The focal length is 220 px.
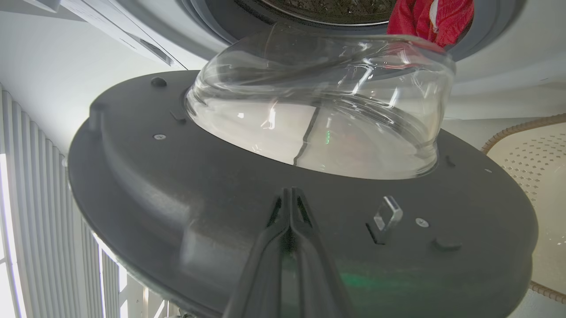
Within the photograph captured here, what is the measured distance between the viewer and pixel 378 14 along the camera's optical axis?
366 mm

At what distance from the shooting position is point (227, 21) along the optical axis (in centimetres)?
26.5

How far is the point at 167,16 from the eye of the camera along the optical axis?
25.2cm

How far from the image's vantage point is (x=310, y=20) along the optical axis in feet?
1.177

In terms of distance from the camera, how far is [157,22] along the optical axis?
260 mm

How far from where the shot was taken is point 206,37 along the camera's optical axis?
298mm

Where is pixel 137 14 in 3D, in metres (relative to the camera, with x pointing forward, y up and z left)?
(0.233, 0.159, 0.161)

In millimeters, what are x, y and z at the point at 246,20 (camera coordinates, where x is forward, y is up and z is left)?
(289, 186, 47)

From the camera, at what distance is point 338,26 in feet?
1.221

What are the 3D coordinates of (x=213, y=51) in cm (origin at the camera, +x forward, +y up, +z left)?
(34.3, 17.1, 10.9)

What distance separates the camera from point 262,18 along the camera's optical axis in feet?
1.012

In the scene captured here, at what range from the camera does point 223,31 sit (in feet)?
0.892
